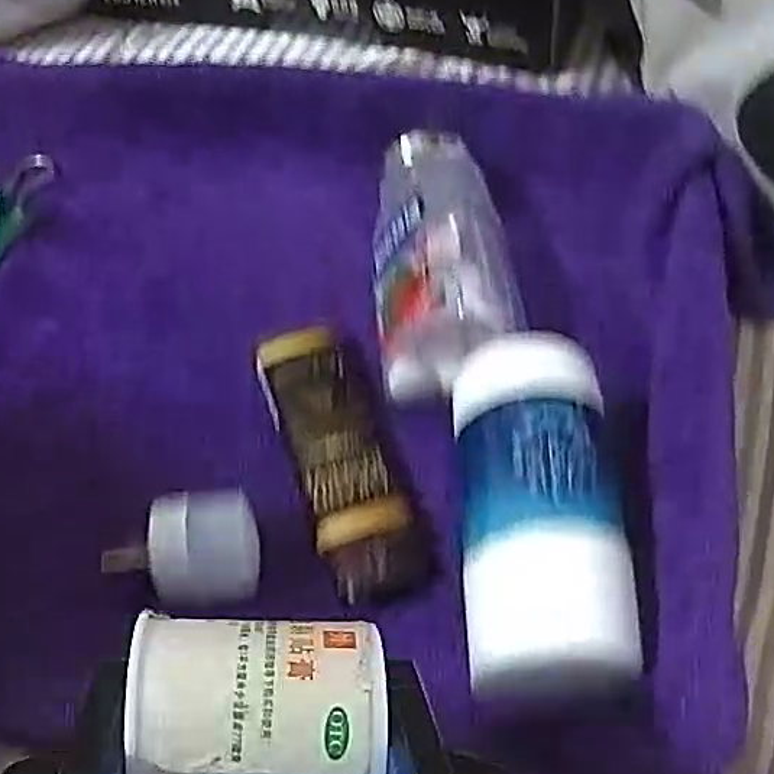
- Someone directly in front of the camera, looking back at it, wants to face the purple towel at x=80, y=387. Should they turn right or left?
A. right B. left
- A.
- The small white bottle at x=546, y=557 would end up on which side, right or left, if the picture were turned through 180°?
A. left B. right
- A.
